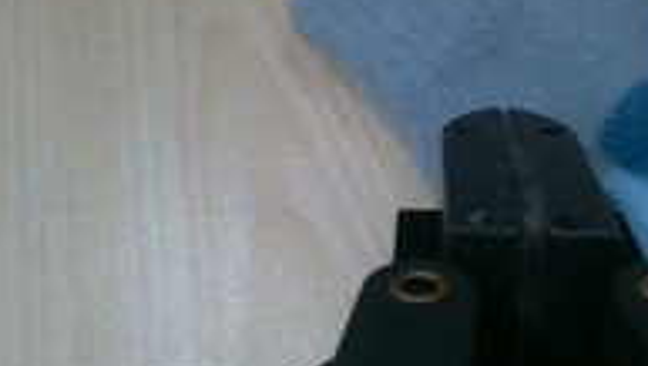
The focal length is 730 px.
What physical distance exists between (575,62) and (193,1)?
0.265 ft

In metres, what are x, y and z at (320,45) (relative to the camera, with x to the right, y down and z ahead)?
(0.000, -0.027, 0.141)

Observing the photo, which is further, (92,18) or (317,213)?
(92,18)

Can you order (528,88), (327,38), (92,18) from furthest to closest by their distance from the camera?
(92,18), (327,38), (528,88)

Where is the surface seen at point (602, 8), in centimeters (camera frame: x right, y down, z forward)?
(5.1, -3.2, 12.6)

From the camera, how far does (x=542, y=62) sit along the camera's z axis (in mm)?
120

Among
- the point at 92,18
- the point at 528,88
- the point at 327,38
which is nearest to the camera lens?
the point at 528,88

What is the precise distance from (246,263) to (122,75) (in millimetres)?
51

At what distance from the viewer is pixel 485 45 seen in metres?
0.125

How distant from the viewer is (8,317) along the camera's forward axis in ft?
0.439

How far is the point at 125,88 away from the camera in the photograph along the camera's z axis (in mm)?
149

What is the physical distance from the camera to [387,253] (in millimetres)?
119

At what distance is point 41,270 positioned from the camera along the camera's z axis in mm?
136

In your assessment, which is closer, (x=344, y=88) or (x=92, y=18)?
(x=344, y=88)

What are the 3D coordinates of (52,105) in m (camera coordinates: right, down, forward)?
(-0.053, -0.016, 0.152)

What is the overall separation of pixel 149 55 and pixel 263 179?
0.040 metres

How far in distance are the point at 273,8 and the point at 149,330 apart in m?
0.066

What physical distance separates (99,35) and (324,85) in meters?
0.052

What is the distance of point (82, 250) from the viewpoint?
0.136 meters

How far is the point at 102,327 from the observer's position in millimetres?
128

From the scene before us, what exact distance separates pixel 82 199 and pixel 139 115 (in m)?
0.019

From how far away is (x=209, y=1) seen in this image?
15.4 cm

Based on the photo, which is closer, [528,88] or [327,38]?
[528,88]
